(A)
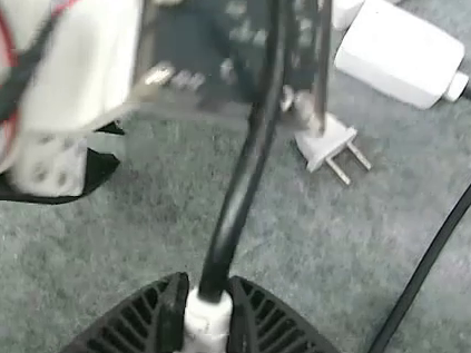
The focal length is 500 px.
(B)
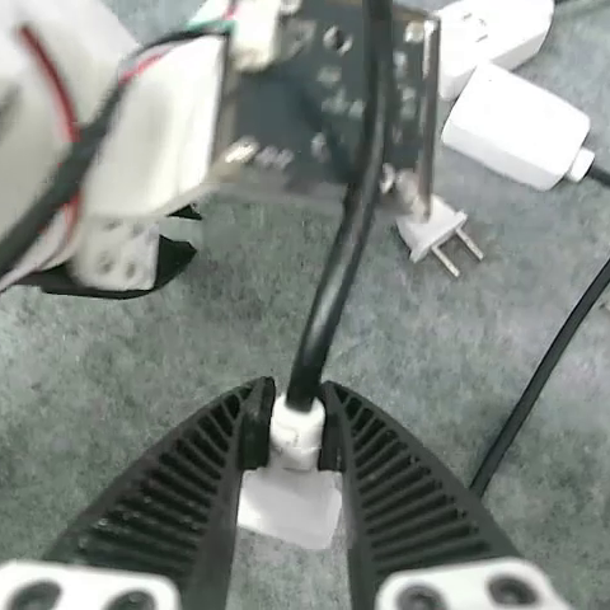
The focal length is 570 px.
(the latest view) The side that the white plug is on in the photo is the right.
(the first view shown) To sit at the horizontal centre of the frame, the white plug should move left.
